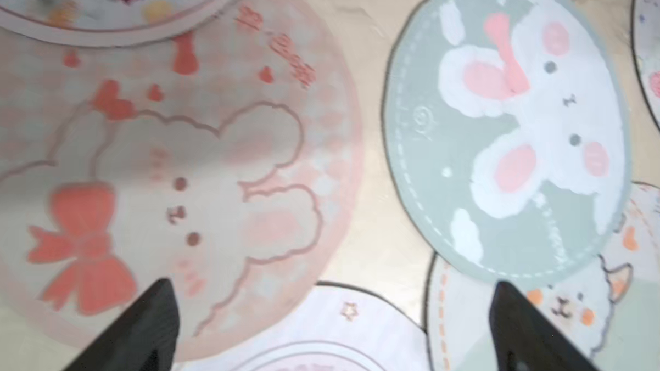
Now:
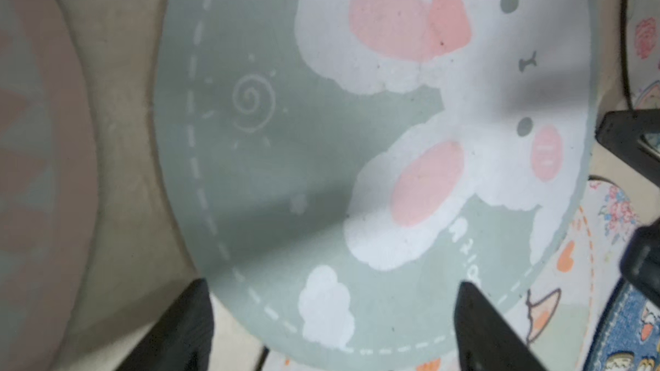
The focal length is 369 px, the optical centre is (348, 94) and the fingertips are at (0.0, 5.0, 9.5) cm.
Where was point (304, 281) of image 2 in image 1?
[452, 216]
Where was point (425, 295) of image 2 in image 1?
[524, 241]
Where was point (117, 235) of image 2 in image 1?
[369, 180]
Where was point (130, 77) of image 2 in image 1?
[374, 107]
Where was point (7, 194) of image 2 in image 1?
[335, 153]
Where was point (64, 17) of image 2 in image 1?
[353, 83]
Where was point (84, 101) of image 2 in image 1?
[360, 117]
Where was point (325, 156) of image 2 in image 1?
[458, 148]
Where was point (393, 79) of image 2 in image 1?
[488, 109]
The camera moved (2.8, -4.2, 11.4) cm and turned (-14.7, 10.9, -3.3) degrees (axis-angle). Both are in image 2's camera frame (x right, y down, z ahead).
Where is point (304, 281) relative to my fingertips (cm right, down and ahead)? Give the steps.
In image 1: (452, 216)
Lens distortion: small
With the camera's turn undone = (452, 216) rotated by (14.7, -10.9, 3.3) degrees = (372, 118)
Disparity in y = 118 - 281 = -163 px
Pixels from centre = 118 - 94 = 24 px
Depth = (focal length * move down - pixels from centre * move ahead) / disparity = (369 * (-4.2) - 24 * 11.4) / (-163) = (-1549.8 - 273.6) / (-163) = -1823.4 / (-163) = 11.2 cm
Right of the camera ~ -1.3 cm
Down from the camera ~ 5.3 cm
From the fingertips = (right, down, depth) - fingertips = (-1.3, 5.3, 11.2) - (0.0, 5.0, 9.5) = (-1.3, 0.3, 1.7) cm
Between the fingers? maybe
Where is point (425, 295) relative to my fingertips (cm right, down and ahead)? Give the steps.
In image 1: (524, 241)
Lens distortion: small
With the camera's turn undone = (524, 241) rotated by (14.7, -10.9, 3.3) degrees = (431, 140)
Disparity in y = 140 - 295 = -155 px
Pixels from centre = 140 - 94 = 46 px
Depth = (focal length * move down - pixels from centre * move ahead) / disparity = (369 * (-4.2) - 46 * 11.4) / (-155) = (-1549.8 - 524.4) / (-155) = -2074.2 / (-155) = 13.4 cm
Right of the camera ~ 2.8 cm
Down from the camera ~ 6.9 cm
From the fingertips = (right, down, depth) - fingertips = (2.8, 6.9, 13.4) - (0.0, 5.0, 9.5) = (2.8, 1.9, 3.9) cm
Between the fingers? no
